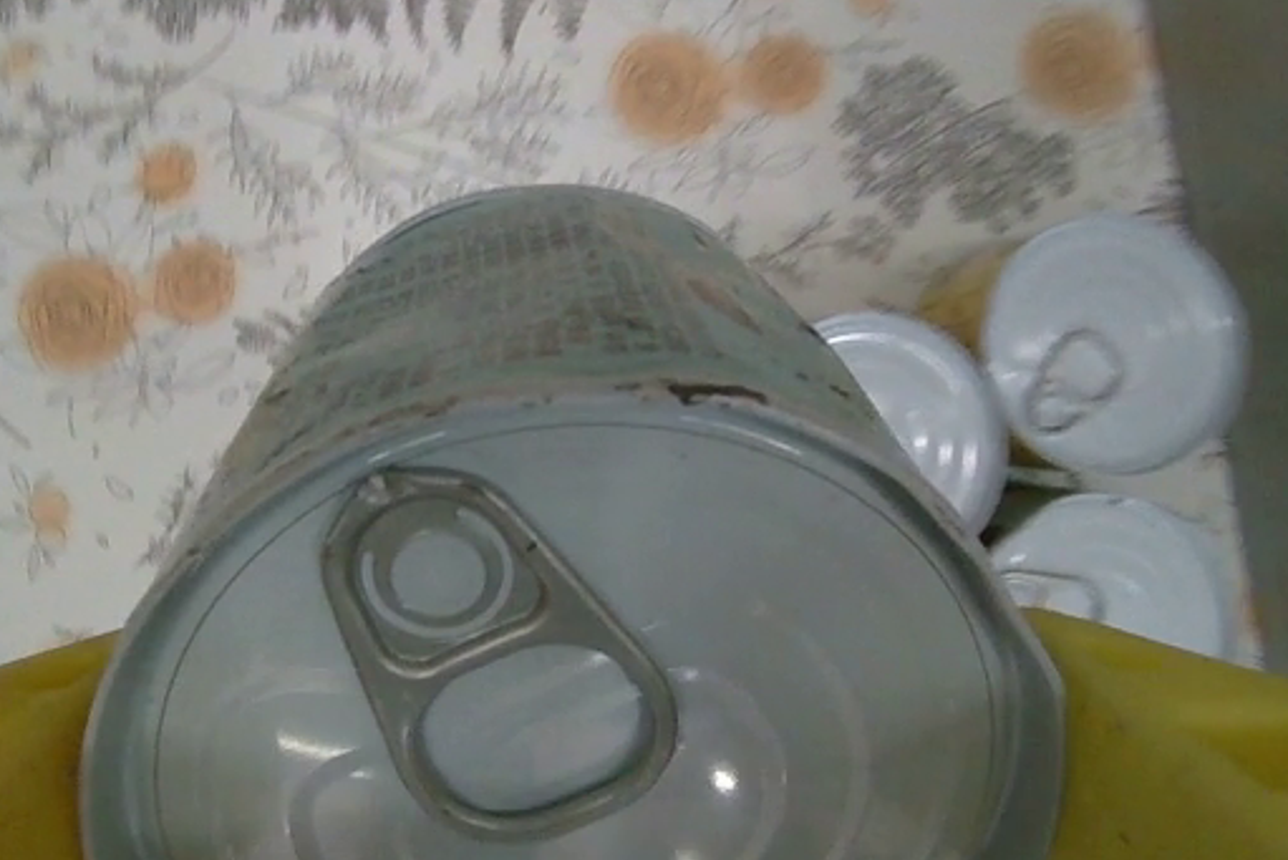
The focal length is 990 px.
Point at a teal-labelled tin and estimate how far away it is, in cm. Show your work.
Position in the image: (565, 596)
Edge pixels: (177, 548), (976, 548)
Span in pixels = 976 - 177 = 799 px
Real span ~ 5.5 cm
Depth = focal length * real span / span in pixels = 990 * 5.5 / 799 = 6.8 cm
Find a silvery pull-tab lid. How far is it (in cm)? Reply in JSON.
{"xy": [460, 609], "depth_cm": 7.0}
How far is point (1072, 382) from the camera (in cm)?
27.7
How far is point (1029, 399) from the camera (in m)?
0.28
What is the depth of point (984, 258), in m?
0.32
